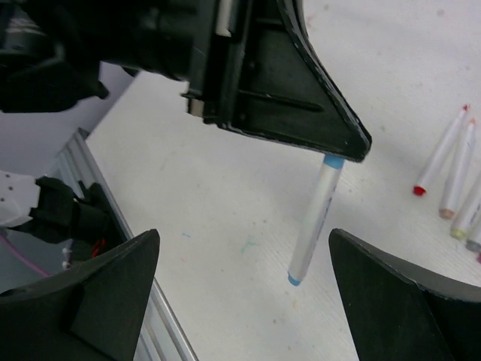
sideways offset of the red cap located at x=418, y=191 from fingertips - 18.4 cm to the right
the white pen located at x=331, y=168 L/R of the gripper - right
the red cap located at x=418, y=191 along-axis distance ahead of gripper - 11.4 cm
